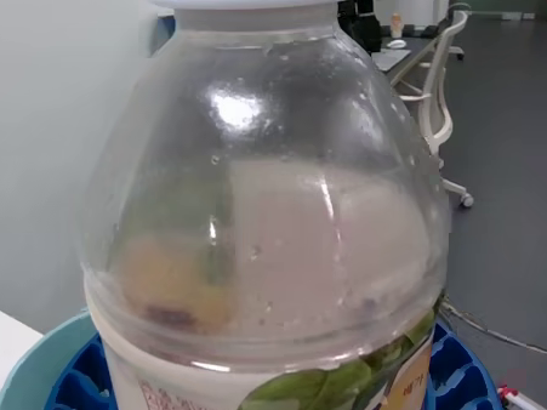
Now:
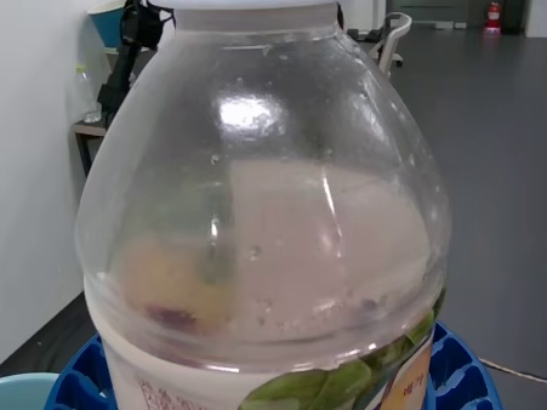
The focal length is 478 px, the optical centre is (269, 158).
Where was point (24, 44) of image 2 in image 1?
[105, 46]
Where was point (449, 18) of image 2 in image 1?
[517, 9]
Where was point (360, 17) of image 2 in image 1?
[419, 11]
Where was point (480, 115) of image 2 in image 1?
[543, 111]
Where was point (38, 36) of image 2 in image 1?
[116, 39]
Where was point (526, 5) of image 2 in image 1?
out of view
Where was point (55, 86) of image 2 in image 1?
[129, 83]
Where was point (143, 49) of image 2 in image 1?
hidden
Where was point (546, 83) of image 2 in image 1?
out of view
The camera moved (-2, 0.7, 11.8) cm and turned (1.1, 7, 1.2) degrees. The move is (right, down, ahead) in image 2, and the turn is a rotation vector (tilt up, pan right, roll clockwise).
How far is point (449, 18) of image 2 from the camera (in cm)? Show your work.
Match in image 1: (517, 9)
Lens distortion: small
With the camera's turn undone = (517, 9) rotated by (-1.1, -7, -1.2) degrees = (443, 22)
Parallax in x = 443 − 449 = -6 px, too small to triangulate
Depth by eye ≈ 621.6 cm
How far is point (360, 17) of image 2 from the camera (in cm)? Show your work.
Match in image 1: (419, 11)
Lens distortion: small
With the camera's turn undone = (419, 11) rotated by (-1.1, -7, -1.2) degrees = (353, 23)
Parallax in x = 353 − 360 = -7 px, too small to triangulate
Depth by eye ≈ 428.8 cm
